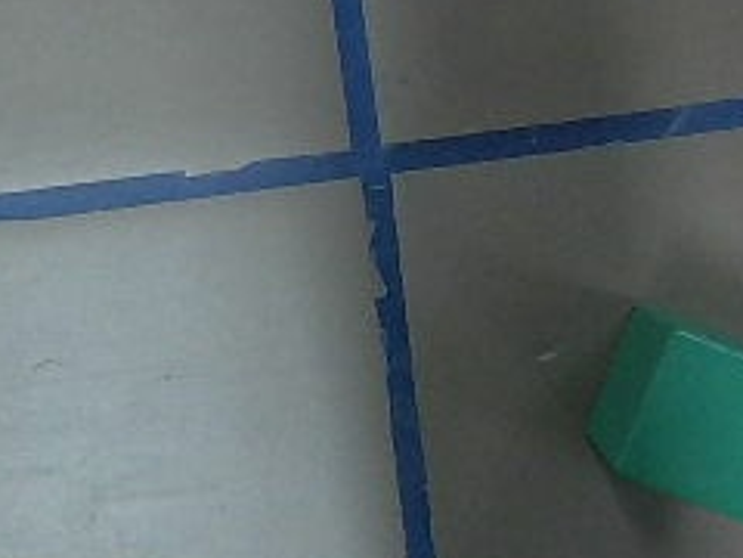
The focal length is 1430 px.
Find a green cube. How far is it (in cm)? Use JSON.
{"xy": [698, 416], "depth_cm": 45.0}
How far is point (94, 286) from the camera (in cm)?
48.9
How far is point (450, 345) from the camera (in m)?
0.491
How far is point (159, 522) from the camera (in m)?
0.498
